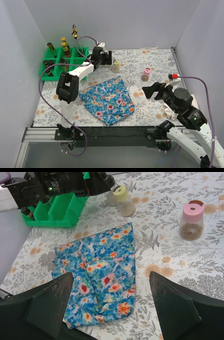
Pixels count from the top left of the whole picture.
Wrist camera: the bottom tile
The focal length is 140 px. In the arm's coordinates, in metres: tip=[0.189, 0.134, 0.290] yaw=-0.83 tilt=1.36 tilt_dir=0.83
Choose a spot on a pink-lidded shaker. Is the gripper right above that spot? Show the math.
Pink-lidded shaker: at (192, 221)
Spot straight below the gripper: (152, 306)
Error right in the image: about 0.134 m
Error up in the image: about 0.186 m
Image right, in the arm's axes = (cos(yaw), sin(yaw)) = (cos(-0.83), sin(-0.83)) = (0.675, -0.738)
Image up, in the arm's axes = (-sin(yaw), cos(yaw)) = (0.738, 0.675)
Move = error right * image right + error up * image up = 0.134 * (0.675, -0.738) + 0.186 * (0.738, 0.675) = (0.228, 0.027) m
New position = tip + move = (0.189, 0.134) + (0.228, 0.027) = (0.417, 0.161) m
Distance to move = sqrt(0.228^2 + 0.027^2) = 0.230 m
Lined up (within 0.02 m)? 0.230 >= 0.02, so no
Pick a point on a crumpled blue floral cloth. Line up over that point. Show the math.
Crumpled blue floral cloth: at (101, 273)
Spot straight below the gripper: (152, 306)
Error right in the image: about -0.157 m
Error up in the image: about 0.113 m
Image right, in the arm's axes = (cos(yaw), sin(yaw)) = (cos(-0.83), sin(-0.83)) = (0.675, -0.738)
Image up, in the arm's axes = (-sin(yaw), cos(yaw)) = (0.738, 0.675)
Move = error right * image right + error up * image up = -0.157 * (0.675, -0.738) + 0.113 * (0.738, 0.675) = (-0.023, 0.192) m
New position = tip + move = (0.189, 0.134) + (-0.023, 0.192) = (0.166, 0.326) m
Distance to move = sqrt((-0.023)^2 + 0.192^2) = 0.193 m
Lined up before the move (within 0.02 m)? 0.193 >= 0.02, so no
